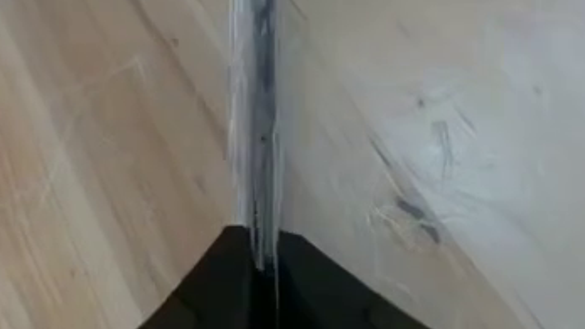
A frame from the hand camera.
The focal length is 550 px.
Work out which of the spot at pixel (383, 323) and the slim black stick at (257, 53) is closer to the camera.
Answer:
the spot at pixel (383, 323)
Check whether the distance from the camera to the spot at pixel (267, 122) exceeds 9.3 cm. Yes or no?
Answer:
yes
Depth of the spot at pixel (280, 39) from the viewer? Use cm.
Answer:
12.2 cm
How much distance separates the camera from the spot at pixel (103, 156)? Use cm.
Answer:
12.2 cm
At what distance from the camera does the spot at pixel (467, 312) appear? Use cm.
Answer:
10.5 cm
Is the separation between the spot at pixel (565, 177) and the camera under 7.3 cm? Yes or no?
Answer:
no
